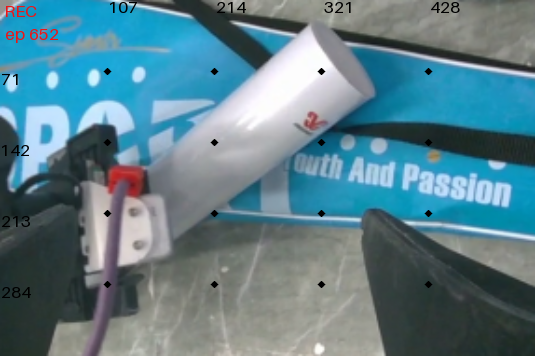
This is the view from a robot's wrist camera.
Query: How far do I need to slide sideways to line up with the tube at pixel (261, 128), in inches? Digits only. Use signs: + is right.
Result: 0.9
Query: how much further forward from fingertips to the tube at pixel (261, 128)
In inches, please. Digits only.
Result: 5.8
